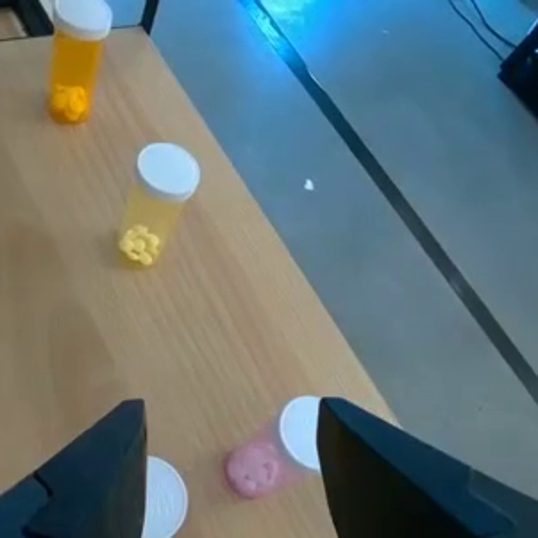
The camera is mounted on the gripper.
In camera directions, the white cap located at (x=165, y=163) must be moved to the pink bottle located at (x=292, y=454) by 0.044 metres to the right, 0.108 metres down and 0.042 metres back.
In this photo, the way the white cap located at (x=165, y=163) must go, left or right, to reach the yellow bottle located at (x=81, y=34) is left.
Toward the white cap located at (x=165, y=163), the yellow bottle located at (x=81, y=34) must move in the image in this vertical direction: down.
